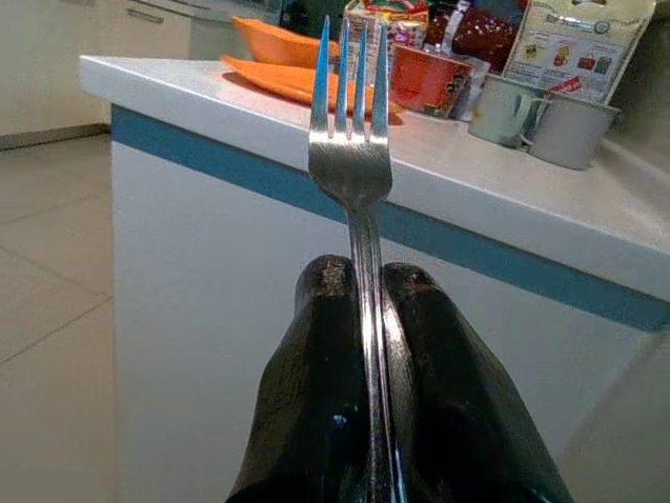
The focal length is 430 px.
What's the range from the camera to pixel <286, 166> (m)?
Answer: roughly 0.399 m
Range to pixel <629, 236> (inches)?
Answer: roughly 12.7 in
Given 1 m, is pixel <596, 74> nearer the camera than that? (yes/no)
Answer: yes
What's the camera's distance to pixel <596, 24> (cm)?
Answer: roughly 57.9 cm
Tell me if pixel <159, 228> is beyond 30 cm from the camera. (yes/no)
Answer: yes
